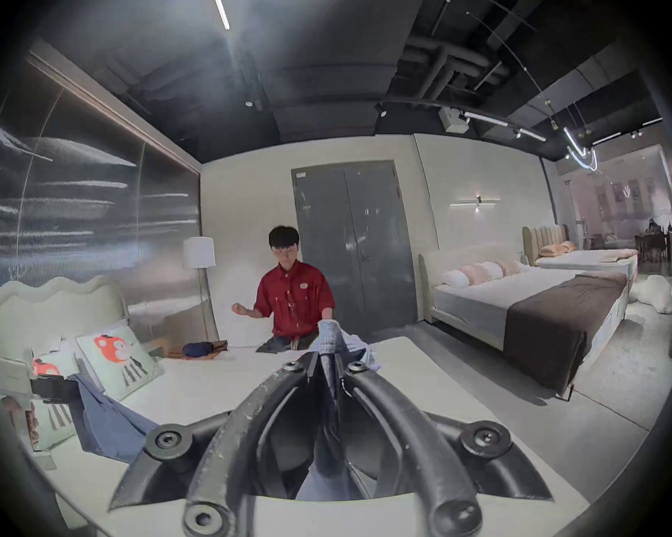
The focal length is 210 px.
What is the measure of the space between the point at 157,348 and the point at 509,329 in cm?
290.8

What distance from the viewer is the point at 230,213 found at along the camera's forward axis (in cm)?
258.6

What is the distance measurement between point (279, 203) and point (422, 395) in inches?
103.08

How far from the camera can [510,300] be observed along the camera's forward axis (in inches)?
51.23

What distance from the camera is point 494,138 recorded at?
2705mm

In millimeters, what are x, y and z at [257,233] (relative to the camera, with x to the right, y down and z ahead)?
(-1024, -460, 2611)

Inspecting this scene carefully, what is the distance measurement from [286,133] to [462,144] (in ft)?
9.21

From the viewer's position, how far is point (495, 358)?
1.41 metres

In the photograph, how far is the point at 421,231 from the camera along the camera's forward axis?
8.996ft

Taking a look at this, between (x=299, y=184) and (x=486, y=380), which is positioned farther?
(x=299, y=184)

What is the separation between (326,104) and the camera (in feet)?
6.31

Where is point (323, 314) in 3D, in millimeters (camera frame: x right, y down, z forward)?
(-81, 302, 1366)

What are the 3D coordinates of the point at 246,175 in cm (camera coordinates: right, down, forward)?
(-124.1, -129.9, 259.9)

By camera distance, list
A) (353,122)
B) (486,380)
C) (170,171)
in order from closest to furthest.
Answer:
1. (486,380)
2. (170,171)
3. (353,122)

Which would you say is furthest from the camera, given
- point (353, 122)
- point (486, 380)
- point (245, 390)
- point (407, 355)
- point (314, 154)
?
point (314, 154)

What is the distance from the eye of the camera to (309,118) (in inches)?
85.14

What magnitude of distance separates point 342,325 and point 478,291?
5.536ft

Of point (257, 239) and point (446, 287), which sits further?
point (257, 239)

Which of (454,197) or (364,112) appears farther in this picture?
(454,197)

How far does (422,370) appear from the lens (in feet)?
2.50

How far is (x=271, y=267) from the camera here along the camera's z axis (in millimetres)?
2620

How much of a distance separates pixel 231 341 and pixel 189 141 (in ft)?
10.82

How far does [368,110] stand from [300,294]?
2.34 metres
